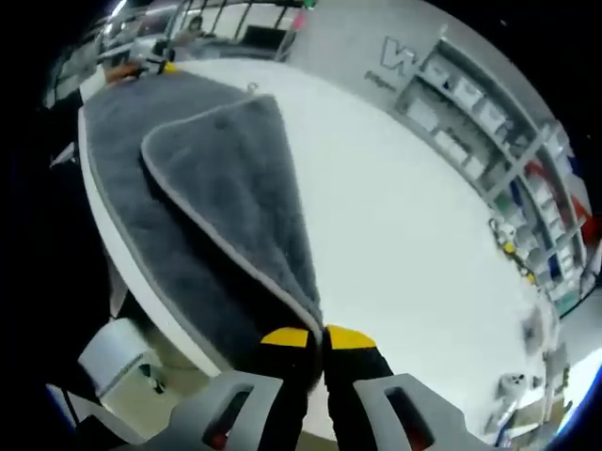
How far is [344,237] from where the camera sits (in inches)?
7.34

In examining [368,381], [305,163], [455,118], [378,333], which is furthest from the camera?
[455,118]

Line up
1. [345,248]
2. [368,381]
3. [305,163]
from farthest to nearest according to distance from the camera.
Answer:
[305,163]
[345,248]
[368,381]

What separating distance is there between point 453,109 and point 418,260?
2713mm

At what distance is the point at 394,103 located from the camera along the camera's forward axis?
207.4 cm

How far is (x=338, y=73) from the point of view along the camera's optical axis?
209.8 cm

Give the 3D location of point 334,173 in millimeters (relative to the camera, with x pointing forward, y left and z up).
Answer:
(250, -27, 77)

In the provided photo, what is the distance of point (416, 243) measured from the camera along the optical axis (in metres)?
0.232

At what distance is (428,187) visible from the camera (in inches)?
15.58

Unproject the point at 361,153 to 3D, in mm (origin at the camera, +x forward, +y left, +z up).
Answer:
(332, -86, 143)

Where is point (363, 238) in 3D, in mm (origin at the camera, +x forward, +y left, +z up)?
(195, -50, -5)

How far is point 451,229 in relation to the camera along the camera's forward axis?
32.1 centimetres

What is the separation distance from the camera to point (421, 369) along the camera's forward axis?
0.127 meters

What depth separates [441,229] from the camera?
0.296m

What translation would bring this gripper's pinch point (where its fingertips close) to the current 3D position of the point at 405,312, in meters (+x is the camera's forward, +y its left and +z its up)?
(0.032, -0.073, -0.018)

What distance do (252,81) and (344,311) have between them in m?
0.586

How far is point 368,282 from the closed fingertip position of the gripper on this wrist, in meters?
0.053

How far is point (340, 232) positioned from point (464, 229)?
0.361 metres

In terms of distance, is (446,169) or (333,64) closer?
(446,169)

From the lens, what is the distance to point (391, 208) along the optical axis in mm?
258

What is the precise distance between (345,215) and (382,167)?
18.8 centimetres

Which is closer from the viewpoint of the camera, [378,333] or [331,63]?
[378,333]

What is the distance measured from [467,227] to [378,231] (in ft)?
1.167

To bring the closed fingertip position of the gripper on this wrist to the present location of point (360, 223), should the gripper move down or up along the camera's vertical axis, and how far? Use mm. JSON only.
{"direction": "up", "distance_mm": 66}

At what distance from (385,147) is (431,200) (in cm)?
17.2

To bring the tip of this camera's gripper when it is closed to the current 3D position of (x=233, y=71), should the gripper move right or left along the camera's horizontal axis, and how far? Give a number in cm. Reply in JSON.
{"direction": "left", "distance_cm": 26.6}
